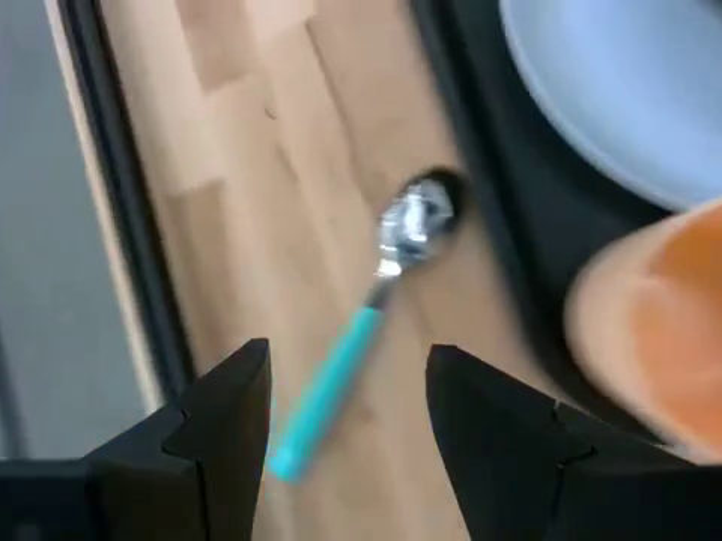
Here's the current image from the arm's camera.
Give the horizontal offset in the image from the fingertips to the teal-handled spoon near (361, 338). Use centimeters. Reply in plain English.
The horizontal offset in the image from the tool tip to the teal-handled spoon near (361, 338) is 1.9 centimeters right.
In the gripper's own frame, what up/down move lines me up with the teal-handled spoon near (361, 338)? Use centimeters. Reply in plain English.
The up/down move of the end effector in its own frame that lines it up with the teal-handled spoon near (361, 338) is 6.4 centimeters down.
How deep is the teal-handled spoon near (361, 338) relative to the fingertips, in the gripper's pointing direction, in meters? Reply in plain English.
Along the gripper's pointing direction, the teal-handled spoon near (361, 338) lies ahead of the fingertips by 0.134 meters.
